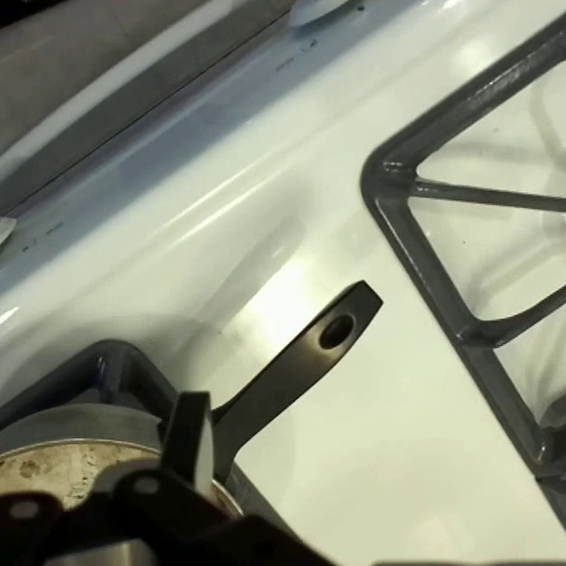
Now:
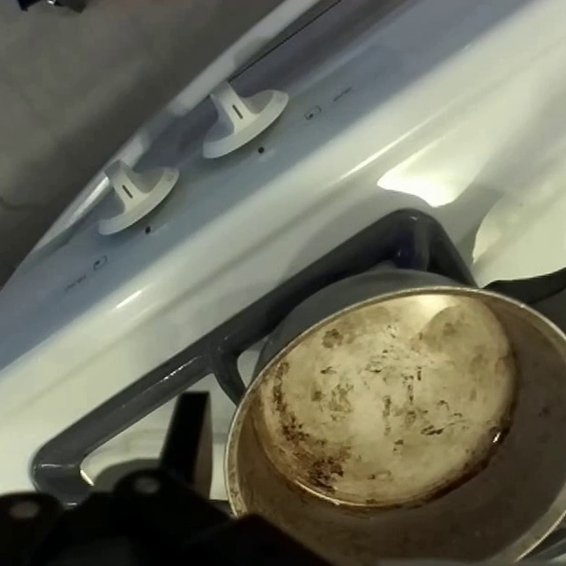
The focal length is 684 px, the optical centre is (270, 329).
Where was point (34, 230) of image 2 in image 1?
out of view
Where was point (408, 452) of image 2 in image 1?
out of view
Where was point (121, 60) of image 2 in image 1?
out of view
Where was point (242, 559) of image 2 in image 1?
on the gripper
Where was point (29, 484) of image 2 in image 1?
out of view
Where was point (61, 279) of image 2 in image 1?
out of view
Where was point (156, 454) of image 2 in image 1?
out of view
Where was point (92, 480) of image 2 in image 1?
out of view
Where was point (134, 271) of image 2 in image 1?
out of view
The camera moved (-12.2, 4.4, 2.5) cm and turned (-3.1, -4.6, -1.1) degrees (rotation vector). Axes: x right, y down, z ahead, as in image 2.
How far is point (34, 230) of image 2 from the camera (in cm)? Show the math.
Same point in image 1: out of view, so can't triangulate
Depth by eye ≈ 126.6 cm
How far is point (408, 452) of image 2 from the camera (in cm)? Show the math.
Same point in image 1: out of view, so can't triangulate
Depth by eye ≈ 35.2 cm
